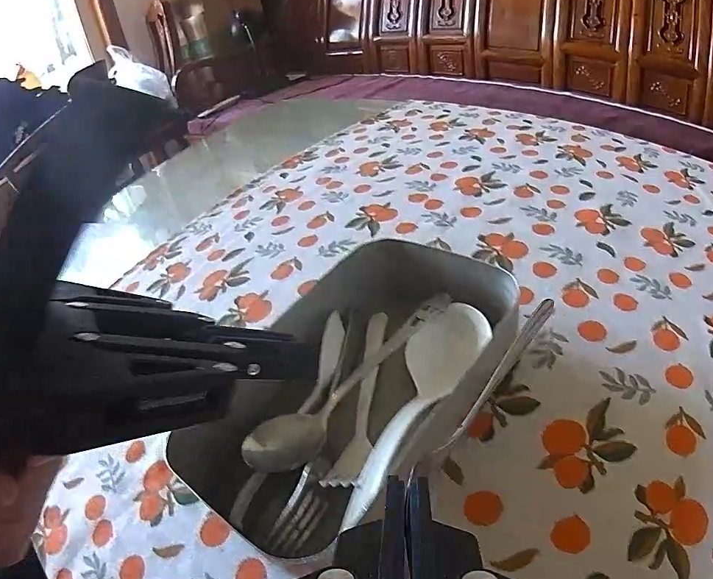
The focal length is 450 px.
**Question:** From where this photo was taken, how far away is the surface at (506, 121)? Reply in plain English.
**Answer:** I'd say 633mm.

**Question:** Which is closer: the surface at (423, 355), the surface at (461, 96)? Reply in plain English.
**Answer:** The nearer one is the surface at (423, 355).

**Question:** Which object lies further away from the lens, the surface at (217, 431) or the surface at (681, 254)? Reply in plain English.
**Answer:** The surface at (681, 254) is further.

